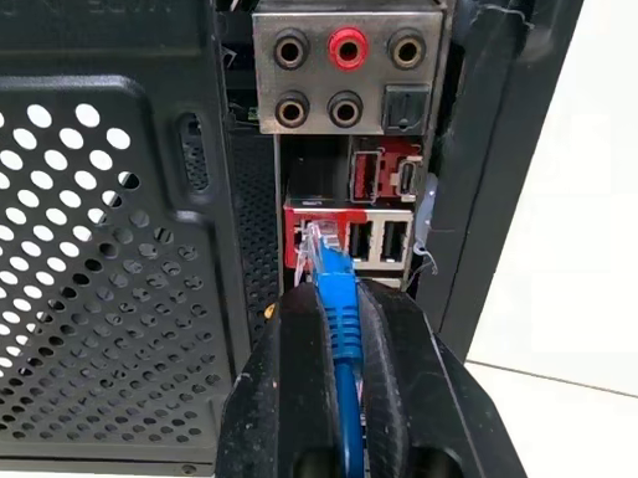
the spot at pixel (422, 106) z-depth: 10 centimeters
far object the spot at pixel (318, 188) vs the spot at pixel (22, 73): the spot at pixel (318, 188)
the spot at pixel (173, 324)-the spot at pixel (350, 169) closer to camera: the spot at pixel (350, 169)
